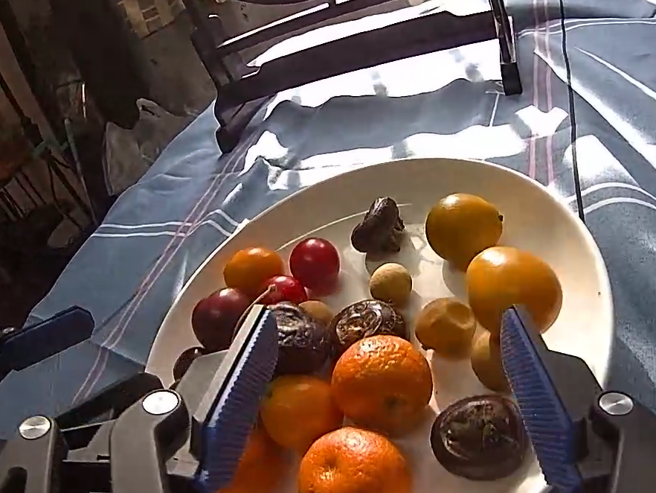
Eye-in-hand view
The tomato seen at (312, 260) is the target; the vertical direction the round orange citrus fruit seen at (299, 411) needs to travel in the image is up.
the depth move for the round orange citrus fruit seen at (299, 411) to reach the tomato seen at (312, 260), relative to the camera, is farther
